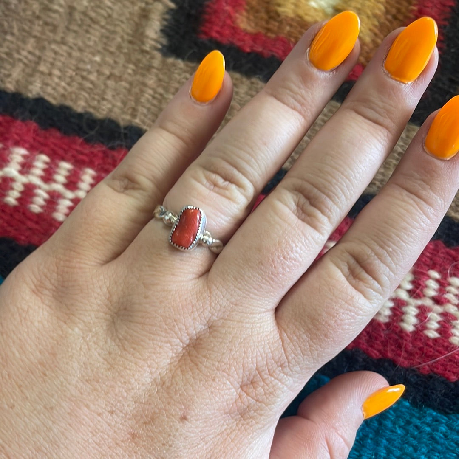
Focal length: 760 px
**Please check if the silver bezel setting's width goes beyond 2 centimeters.**
no

**I'd like the real length of the ring at (188,228), please. Measure in cm. Roughly is fine. Digits only.**
2

**How far does the red coral stone extend at its longest? Measure in cm. Roughly is fine. Digits only.**
1

**What's the distance from my viewpoint to the red coral stone? Measure in cm. Roughly is fine. Digits only.**
20

